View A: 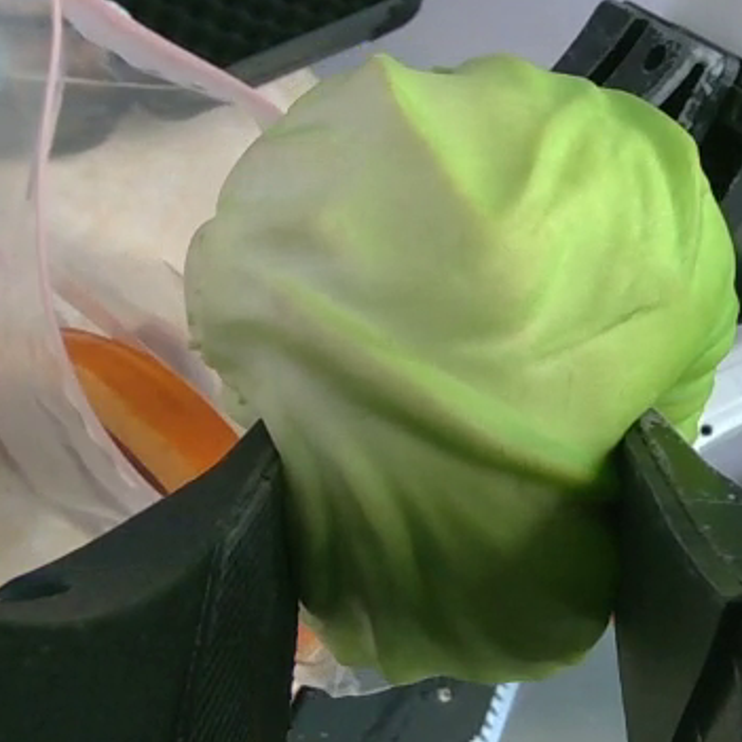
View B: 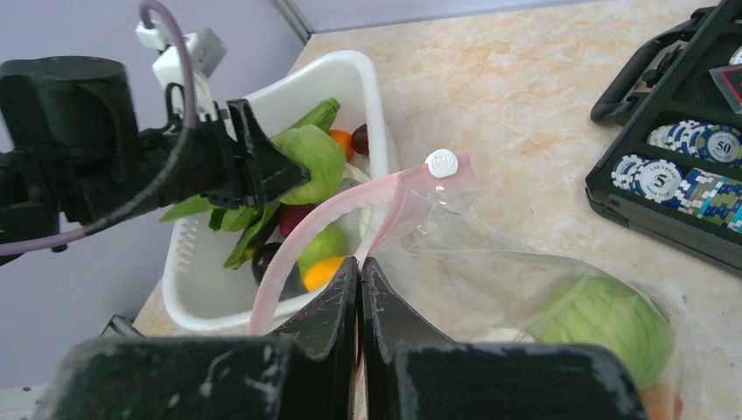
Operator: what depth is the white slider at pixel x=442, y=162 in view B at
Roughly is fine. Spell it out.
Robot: Nineteen centimetres
